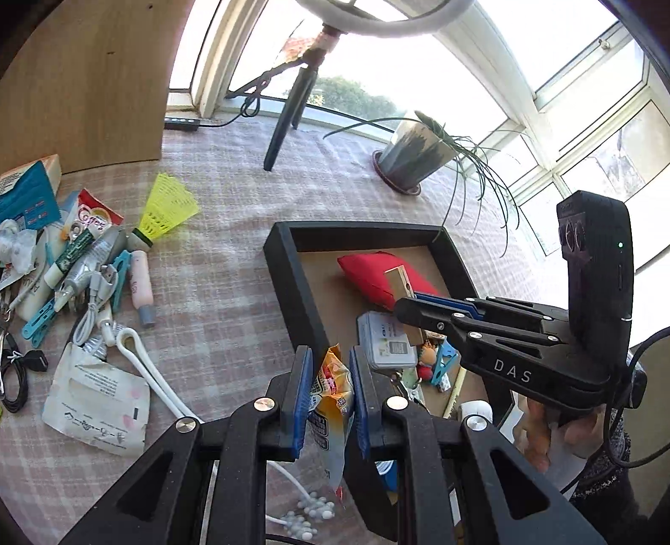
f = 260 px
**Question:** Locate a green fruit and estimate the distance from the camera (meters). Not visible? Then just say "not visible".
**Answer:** not visible

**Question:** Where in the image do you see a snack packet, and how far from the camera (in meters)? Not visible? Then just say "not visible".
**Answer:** (332, 390), 0.097 m

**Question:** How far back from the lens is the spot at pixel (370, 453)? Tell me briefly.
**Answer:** Along the camera's viewing axis, the spot at pixel (370, 453) is 0.062 m out.

